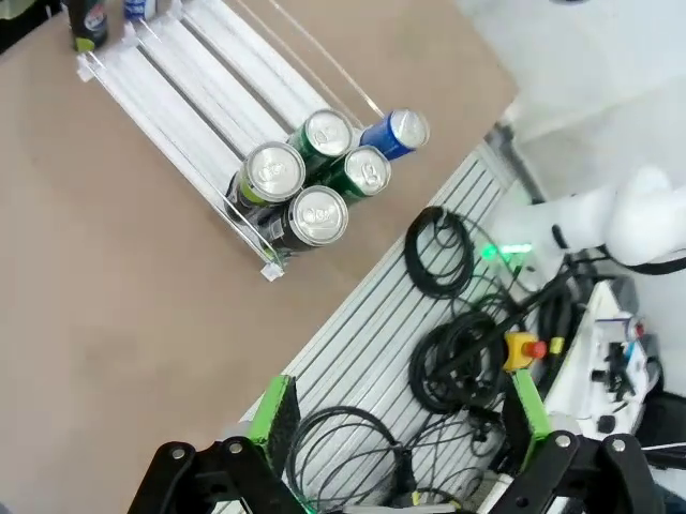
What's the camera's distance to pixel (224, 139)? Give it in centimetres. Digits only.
45.6
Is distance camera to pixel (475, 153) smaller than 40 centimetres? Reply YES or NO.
NO.
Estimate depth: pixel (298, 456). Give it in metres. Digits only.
0.609
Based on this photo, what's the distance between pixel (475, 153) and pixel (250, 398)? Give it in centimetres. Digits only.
71.8
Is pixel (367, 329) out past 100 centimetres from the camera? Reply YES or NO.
NO.
